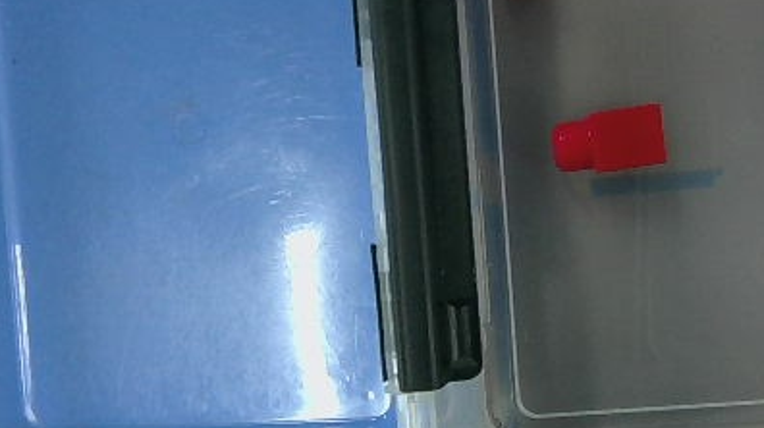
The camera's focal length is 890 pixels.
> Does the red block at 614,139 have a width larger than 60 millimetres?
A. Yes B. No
B. No
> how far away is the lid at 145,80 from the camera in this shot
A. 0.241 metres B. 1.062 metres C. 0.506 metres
C. 0.506 metres
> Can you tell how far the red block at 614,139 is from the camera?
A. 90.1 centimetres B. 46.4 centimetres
B. 46.4 centimetres
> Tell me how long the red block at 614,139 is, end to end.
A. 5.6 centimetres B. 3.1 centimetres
A. 5.6 centimetres
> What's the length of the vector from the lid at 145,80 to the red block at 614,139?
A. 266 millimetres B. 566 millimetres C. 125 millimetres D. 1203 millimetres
A. 266 millimetres
